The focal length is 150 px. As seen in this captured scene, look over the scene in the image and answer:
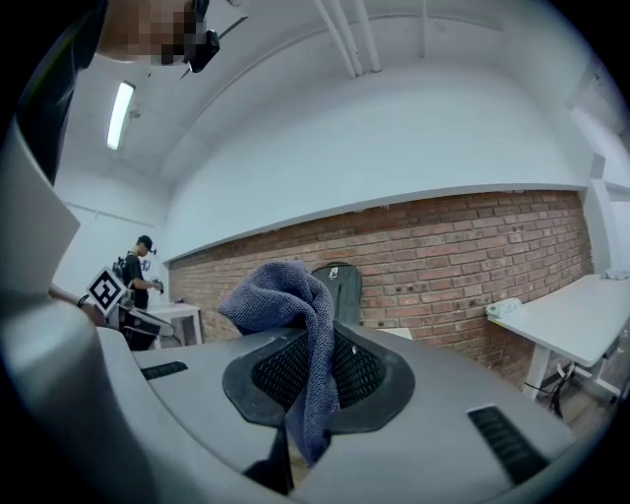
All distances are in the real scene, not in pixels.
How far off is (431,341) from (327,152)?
125.2 cm

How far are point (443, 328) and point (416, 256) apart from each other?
0.41 meters

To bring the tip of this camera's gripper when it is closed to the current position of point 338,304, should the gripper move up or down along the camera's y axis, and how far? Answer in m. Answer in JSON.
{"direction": "down", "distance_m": 0.173}

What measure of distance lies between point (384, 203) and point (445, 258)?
43.6cm

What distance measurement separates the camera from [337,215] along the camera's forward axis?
0.91m

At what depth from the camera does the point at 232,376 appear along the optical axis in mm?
39

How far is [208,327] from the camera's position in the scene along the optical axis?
1.32 meters

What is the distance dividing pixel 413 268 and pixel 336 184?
2.030 ft

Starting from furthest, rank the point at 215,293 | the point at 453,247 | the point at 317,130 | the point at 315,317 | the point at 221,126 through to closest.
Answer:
the point at 221,126, the point at 215,293, the point at 317,130, the point at 453,247, the point at 315,317

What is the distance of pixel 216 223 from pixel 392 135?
1576 millimetres

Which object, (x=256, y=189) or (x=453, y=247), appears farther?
(x=256, y=189)

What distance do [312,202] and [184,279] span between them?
2.26 m

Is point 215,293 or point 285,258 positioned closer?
point 285,258

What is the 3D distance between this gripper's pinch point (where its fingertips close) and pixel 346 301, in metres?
0.54

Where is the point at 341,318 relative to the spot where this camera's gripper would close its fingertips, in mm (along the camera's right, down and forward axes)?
(82, 218, 452)

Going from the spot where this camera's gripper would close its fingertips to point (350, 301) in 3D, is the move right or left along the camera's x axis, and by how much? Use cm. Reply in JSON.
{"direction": "right", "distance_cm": 13.0}

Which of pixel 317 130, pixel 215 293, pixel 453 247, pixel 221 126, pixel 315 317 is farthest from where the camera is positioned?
pixel 221 126

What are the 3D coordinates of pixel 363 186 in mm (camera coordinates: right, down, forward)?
(218, -335, 730)

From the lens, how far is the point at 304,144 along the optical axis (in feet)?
3.06

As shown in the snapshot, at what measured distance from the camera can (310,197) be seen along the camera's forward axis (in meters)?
0.84

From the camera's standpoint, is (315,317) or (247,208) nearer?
(315,317)

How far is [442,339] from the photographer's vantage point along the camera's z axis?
0.58 meters

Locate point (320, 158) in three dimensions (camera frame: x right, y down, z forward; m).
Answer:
(-0.011, -0.582, 0.860)

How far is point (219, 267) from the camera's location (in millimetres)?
1341

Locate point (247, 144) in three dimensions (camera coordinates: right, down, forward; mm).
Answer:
(-766, -1093, 1246)

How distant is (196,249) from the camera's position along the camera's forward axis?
4.548ft

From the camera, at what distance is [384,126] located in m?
0.72
